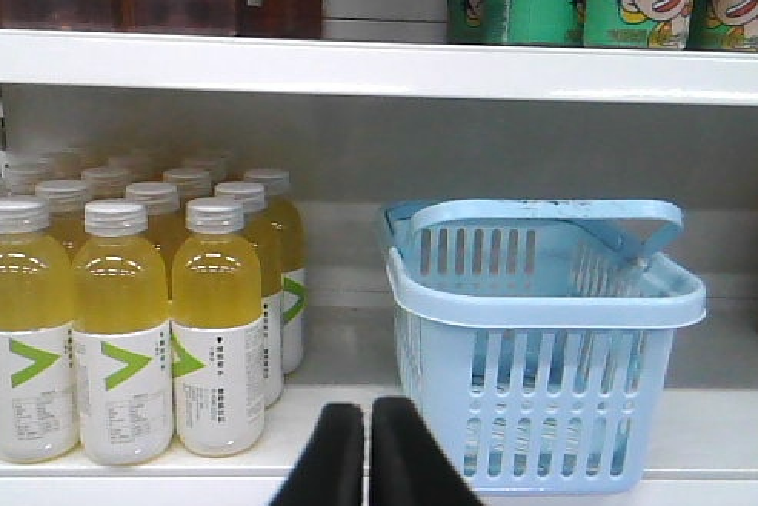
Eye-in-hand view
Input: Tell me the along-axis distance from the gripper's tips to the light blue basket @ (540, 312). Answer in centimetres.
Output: 30.6 centimetres.
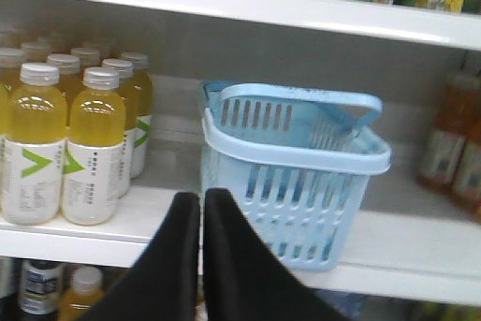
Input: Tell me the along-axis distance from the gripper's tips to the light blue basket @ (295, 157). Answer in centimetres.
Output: 30.3 centimetres.
